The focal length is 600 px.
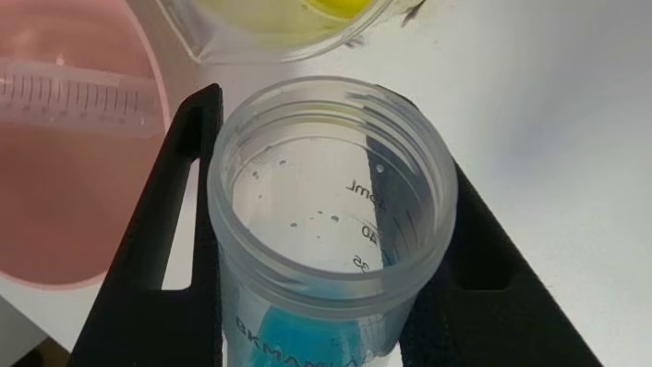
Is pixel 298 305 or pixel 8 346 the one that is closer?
pixel 298 305

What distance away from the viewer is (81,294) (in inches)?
13.76

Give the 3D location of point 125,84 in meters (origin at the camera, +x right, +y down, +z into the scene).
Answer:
(-0.091, -0.045, 0.259)

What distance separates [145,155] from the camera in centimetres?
28.5

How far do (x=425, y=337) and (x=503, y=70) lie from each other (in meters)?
0.177

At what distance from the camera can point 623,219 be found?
0.810 ft

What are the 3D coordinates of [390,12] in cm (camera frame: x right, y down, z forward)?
(2.6, -7.0, 24.5)

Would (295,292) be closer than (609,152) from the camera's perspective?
Yes

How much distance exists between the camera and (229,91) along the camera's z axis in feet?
0.907

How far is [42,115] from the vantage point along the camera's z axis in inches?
9.93

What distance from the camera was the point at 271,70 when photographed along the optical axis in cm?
26.8

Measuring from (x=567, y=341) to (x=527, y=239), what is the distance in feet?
0.621

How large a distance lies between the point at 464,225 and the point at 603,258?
7.10 inches

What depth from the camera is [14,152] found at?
28.5cm

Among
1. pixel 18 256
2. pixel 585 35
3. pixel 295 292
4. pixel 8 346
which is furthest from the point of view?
pixel 8 346

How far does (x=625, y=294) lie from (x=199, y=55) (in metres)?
0.195

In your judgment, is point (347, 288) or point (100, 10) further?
point (100, 10)

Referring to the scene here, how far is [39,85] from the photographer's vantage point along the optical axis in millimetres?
253

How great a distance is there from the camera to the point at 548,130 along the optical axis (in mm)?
243

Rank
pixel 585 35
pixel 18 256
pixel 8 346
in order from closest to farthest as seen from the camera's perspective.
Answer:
pixel 585 35, pixel 18 256, pixel 8 346

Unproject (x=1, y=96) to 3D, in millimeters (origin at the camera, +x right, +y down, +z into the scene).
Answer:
(-146, -38, 249)

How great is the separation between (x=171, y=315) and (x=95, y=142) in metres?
0.242

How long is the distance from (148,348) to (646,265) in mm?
229
